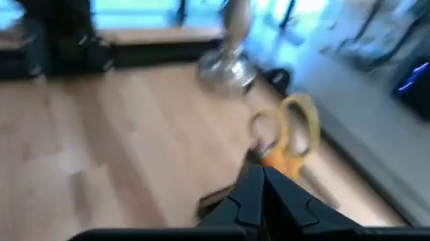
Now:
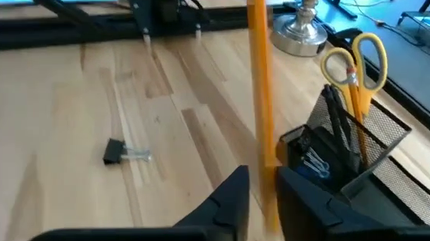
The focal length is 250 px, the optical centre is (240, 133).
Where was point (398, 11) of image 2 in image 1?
[337, 39]
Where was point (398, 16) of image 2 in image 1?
[337, 43]
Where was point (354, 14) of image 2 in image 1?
[298, 41]
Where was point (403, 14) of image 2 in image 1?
[342, 41]
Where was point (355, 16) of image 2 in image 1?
[301, 42]
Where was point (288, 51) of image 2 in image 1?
[212, 92]
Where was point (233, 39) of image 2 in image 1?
[153, 78]
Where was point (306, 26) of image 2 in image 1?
[230, 67]
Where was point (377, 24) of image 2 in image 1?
[318, 51]
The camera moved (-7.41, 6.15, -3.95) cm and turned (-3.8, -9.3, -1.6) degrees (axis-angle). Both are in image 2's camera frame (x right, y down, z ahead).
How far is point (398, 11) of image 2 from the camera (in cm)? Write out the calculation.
Same point in image 1: (337, 39)
Lens distortion: small
With the camera's turn undone = (337, 39) rotated by (3.8, 9.3, 1.6) degrees = (394, 14)
Parallax in x = 394 - 398 = -4 px, too small to triangulate
Depth by eye ≈ 329.7 cm
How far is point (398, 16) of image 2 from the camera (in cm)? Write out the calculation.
Same point in image 1: (337, 43)
Lens distortion: small
With the camera's turn undone = (337, 43) rotated by (3.8, 9.3, 1.6) degrees = (394, 19)
Parallax in x = 394 - 398 = -4 px, too small to triangulate
Depth by eye ≈ 319.9 cm
